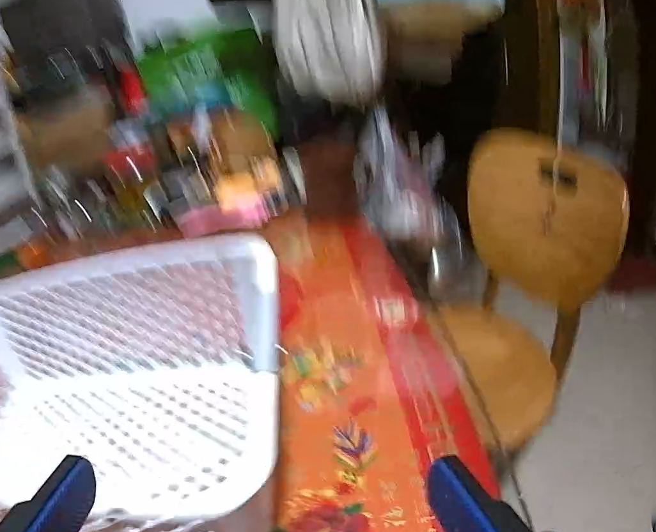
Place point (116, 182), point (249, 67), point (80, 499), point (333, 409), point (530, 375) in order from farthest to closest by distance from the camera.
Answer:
point (249, 67)
point (530, 375)
point (116, 182)
point (333, 409)
point (80, 499)

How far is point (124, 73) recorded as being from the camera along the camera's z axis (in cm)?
103.8

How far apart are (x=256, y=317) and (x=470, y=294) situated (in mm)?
940

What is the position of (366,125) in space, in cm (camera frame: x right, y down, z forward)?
(10.1, -34.1, 90.4)

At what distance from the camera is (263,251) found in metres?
0.28

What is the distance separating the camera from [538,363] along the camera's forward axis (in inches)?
33.80

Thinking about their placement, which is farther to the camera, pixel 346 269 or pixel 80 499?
pixel 346 269

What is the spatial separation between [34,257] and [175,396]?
0.51m

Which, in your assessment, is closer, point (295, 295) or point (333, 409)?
point (333, 409)

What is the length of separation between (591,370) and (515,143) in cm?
104.5

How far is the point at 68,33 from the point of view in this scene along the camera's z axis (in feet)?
2.71

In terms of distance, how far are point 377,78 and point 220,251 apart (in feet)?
2.16

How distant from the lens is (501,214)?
870 millimetres

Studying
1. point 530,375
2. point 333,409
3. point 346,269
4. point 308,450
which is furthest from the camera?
point 530,375

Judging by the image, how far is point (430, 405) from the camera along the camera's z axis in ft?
1.01

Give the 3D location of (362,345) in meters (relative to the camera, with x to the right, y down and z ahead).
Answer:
(0.035, 0.077, 0.377)

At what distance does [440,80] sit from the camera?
90.3 cm

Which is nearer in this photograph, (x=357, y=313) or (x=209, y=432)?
(x=209, y=432)

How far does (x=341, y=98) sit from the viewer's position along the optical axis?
81.3 cm

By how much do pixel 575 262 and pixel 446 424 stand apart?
0.65m

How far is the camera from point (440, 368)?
0.35 m

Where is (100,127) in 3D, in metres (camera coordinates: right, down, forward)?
(-0.621, -0.434, 0.946)

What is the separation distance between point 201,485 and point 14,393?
24.3cm
